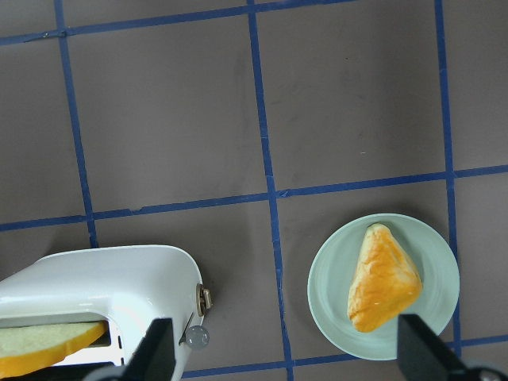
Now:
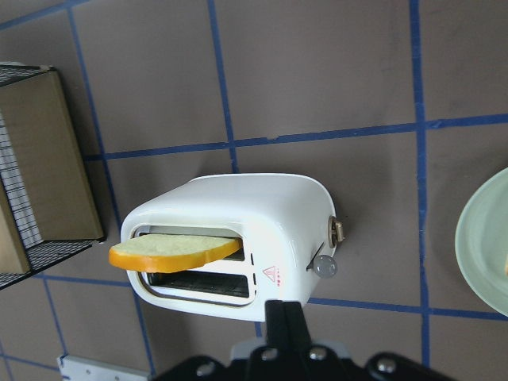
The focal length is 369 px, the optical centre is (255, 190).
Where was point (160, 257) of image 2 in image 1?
[9, 358]
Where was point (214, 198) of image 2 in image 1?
[73, 278]
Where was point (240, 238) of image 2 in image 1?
[105, 320]
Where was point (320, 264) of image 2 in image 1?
[192, 336]
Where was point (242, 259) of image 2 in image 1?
[108, 343]
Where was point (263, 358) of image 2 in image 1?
on the gripper
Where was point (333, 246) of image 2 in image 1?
[202, 314]
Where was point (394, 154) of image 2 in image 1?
[251, 220]
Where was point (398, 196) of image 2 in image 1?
[258, 258]
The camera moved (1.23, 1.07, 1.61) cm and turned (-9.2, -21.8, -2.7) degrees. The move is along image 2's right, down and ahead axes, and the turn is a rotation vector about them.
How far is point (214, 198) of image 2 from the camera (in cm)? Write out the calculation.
Match in image 1: (73, 278)
Lens distortion: small
Without the rotation = (73, 278) rotated by (9.2, 21.8, 2.7) degrees = (226, 206)
Parallax in x = 226 - 214 = 12 px
Pixels from centre = 226 - 255 = -29 px
Depth = (focal length * move right - pixels from centre * move ahead) / parallax = (369 * 1.23 - (-29) * 1.61) / 12 = (453.87 - (-46.69)) / 12 = 500.56 / 12 = 41.7 cm
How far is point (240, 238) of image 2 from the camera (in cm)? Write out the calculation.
Match in image 1: (105, 320)
Lens distortion: small
Without the rotation = (105, 320) rotated by (9.2, 21.8, 2.7) degrees = (252, 246)
Parallax in x = 252 - 240 = 12 px
Pixels from centre = 252 - 255 = -3 px
Depth = (focal length * move right - pixels from centre * move ahead) / parallax = (369 * 1.23 - (-3) * 1.61) / 12 = (453.87 - (-4.83)) / 12 = 458.7 / 12 = 38.2 cm
